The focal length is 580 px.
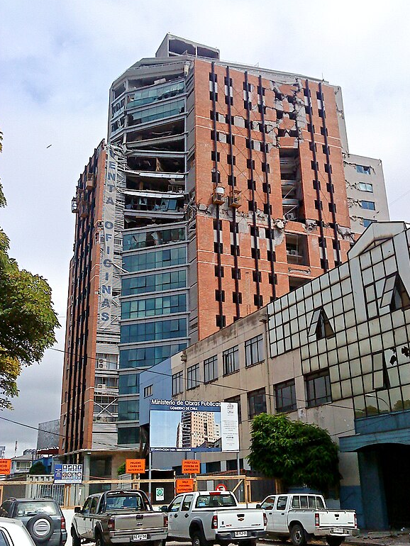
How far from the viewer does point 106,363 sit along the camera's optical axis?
71828 millimetres

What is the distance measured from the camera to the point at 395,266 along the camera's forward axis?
93.1 feet

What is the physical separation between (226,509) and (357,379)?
47.6 ft

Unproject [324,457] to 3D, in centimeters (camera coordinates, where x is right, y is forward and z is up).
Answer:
(598, 2917, -921)

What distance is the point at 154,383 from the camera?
56694 mm

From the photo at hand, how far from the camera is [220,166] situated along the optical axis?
256 feet

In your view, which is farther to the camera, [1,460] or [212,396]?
[212,396]

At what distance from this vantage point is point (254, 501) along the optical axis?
35216mm

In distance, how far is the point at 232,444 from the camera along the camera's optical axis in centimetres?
3509

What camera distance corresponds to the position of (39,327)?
53.2 ft

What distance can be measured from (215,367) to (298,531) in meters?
24.8

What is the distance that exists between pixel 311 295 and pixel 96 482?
16.4 metres

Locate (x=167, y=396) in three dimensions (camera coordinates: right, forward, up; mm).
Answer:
(-3391, 53098, -11269)

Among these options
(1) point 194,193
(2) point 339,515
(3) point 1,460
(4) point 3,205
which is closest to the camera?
(4) point 3,205

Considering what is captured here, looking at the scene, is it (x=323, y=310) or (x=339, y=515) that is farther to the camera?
(x=323, y=310)

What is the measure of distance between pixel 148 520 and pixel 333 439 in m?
17.2

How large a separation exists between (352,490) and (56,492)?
47.9 ft

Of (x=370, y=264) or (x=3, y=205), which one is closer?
(x=3, y=205)

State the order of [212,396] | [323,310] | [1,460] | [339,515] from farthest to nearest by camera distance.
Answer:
[212,396] > [323,310] > [1,460] > [339,515]

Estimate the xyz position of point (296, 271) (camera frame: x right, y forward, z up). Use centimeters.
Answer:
(1209, 7730, 24)

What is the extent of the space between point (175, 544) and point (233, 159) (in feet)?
208

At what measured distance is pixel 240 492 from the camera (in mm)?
37060

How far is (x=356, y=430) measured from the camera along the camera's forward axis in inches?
1143
